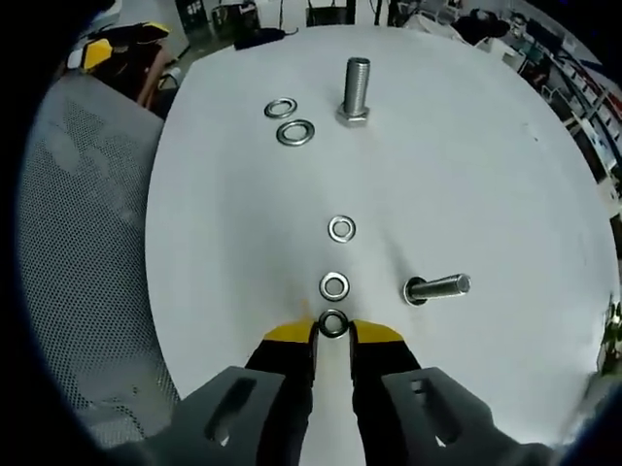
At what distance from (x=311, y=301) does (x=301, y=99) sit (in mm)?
206

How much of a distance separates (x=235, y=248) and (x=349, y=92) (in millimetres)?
158

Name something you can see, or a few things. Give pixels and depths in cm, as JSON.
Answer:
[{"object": "washer", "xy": [333, 323], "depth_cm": 12.4}, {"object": "upright stud", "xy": [356, 89], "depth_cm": 14.2}, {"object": "table", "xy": [486, 175], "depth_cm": 16.2}]

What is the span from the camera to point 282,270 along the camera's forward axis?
0.136m

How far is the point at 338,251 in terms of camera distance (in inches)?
5.49

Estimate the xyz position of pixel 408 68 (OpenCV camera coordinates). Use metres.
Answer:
(0.134, -0.263, 0.233)

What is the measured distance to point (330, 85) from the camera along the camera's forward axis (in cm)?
20.5

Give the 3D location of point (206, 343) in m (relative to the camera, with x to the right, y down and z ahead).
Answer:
(-0.089, 0.084, 0.118)

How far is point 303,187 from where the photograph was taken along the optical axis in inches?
6.15

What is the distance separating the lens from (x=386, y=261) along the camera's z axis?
13.6 centimetres

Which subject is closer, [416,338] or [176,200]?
[416,338]

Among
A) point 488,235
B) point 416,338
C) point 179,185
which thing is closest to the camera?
point 416,338

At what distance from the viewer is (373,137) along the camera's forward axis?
0.173 m

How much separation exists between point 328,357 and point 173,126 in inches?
12.76

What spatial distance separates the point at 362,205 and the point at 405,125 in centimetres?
10.9

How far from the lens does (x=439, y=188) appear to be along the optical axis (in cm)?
15.5

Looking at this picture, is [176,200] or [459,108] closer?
[176,200]

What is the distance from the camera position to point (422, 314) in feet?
0.405
